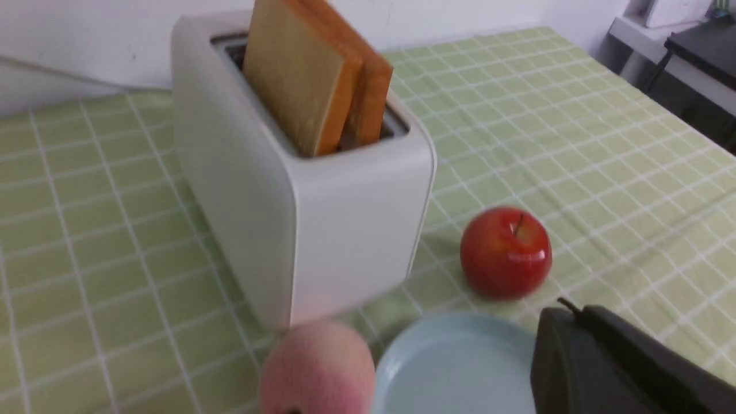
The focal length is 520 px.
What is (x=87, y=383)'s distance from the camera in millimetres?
355

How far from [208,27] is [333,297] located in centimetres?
22.2

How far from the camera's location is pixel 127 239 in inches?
17.53

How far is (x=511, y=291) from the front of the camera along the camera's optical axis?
43.3 centimetres

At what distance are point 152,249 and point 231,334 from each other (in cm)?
10.8

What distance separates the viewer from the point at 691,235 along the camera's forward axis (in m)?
0.587

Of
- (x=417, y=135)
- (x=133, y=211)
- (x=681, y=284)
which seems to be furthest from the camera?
(x=681, y=284)

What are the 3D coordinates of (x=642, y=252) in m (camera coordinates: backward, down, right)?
(-0.551, 0.041, 0.287)

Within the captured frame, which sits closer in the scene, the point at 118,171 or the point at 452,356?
the point at 452,356

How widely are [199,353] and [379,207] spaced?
0.177 meters

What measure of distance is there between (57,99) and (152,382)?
1.186 ft

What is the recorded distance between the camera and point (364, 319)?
16.80 inches

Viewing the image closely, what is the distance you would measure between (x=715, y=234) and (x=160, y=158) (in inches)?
24.19

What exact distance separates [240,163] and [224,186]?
0.049 m

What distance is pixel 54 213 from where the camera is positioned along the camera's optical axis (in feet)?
1.479

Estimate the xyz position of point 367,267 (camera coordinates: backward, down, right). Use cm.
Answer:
(-37.2, 3.8, -0.3)

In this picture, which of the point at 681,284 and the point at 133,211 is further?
the point at 681,284

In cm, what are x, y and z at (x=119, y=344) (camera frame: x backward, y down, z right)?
(-37.7, 9.5, -18.2)

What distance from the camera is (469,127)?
2.170 feet

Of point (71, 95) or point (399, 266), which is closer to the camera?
point (399, 266)

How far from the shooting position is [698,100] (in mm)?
991

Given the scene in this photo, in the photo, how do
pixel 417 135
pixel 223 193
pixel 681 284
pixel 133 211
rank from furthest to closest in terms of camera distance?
pixel 681 284
pixel 133 211
pixel 223 193
pixel 417 135

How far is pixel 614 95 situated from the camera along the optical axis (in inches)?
31.37
